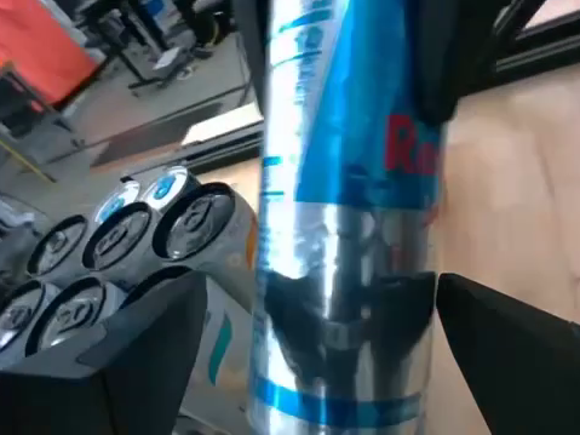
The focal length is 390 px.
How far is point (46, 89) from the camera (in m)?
4.32
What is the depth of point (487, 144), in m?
0.41
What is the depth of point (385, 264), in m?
0.09
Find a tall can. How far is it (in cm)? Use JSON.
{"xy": [346, 278], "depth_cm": 9.2}
